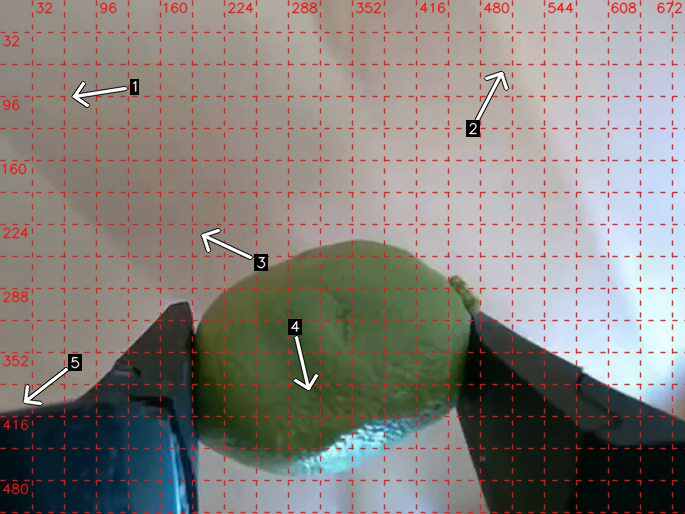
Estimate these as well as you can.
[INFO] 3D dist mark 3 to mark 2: 12.3 centimetres.
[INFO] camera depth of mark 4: 8.3 centimetres.
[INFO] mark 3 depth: 17.6 centimetres.
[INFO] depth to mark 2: 18.3 centimetres.
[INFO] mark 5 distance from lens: 18.1 centimetres.
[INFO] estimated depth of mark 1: 14.7 centimetres.
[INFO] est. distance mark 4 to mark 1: 12.5 centimetres.
